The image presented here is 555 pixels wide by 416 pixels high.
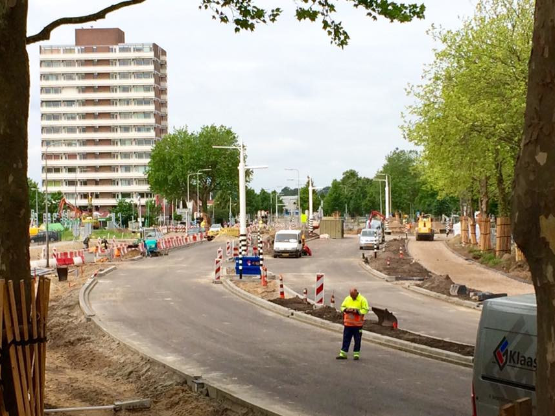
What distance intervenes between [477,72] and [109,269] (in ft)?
73.0

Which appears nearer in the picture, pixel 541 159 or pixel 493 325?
pixel 541 159

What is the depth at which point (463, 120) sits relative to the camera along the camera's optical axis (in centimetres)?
3439

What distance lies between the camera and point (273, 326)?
2063cm

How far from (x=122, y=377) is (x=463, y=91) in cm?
2621

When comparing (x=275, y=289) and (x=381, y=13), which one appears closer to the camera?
(x=381, y=13)

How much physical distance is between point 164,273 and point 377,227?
36.1m

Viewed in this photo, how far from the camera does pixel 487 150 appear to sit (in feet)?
126

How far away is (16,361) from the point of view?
294 inches

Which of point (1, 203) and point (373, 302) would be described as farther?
point (373, 302)

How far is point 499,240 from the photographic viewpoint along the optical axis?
41.0 m

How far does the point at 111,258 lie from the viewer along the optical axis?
158 ft

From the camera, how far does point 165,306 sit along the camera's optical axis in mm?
25242

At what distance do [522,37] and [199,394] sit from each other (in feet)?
89.3

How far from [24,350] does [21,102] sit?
2738 millimetres

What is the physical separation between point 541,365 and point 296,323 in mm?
17852

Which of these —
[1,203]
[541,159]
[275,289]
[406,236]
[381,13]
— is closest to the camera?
[541,159]

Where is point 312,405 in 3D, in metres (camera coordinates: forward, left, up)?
(11.44, -0.57, -3.18)

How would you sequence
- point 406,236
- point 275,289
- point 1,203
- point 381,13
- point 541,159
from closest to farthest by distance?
point 541,159
point 1,203
point 381,13
point 275,289
point 406,236

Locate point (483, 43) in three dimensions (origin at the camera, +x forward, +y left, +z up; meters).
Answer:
(35.58, -10.28, 8.24)

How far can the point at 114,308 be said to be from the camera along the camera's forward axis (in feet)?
81.8

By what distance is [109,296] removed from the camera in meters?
28.5

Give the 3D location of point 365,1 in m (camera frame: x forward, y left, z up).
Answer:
(11.99, -1.48, 3.47)
